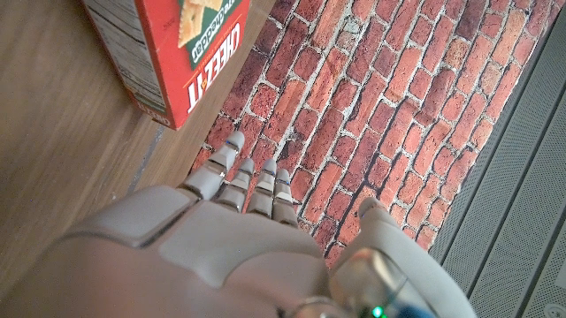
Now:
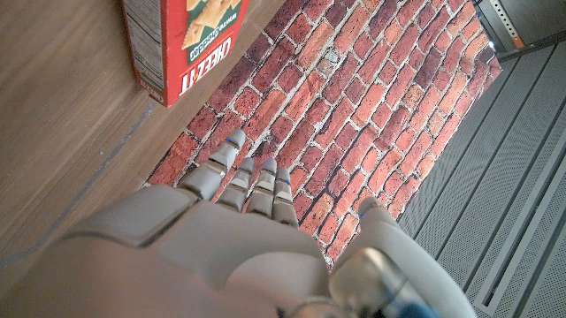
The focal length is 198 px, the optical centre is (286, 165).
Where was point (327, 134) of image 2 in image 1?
[359, 119]
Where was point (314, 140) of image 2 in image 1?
[344, 128]
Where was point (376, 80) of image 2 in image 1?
[408, 44]
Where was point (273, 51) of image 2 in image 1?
[284, 36]
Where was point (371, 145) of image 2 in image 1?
[412, 121]
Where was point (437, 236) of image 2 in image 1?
[494, 208]
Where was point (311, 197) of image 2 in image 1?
[350, 193]
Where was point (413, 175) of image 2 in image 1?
[467, 147]
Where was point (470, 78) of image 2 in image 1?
[528, 14]
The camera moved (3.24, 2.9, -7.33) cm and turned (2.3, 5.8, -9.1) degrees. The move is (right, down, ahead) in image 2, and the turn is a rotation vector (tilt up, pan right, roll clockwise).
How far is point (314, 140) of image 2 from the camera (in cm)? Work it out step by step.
Match in image 1: (344, 128)
Lens distortion: small
Corrected for the turn = (344, 128) rotated by (-2.3, -5.8, 9.1) degrees = (327, 145)
Shift in x = 327 - 314 = 13 px
Pixels from centre = 327 - 286 = 41 px
Depth = (focal length * move right - pixels from centre * move ahead) / shift = (198 * 3.24 - 41 * (-7.33)) / 13 = (641.52 - (-300.53)) / 13 = 942.05 / 13 = 72.5 cm
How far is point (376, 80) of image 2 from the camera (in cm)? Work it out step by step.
Match in image 1: (408, 44)
Lens distortion: small, but non-square pixels can throw off triangulation
Depth ~ 78.6 cm
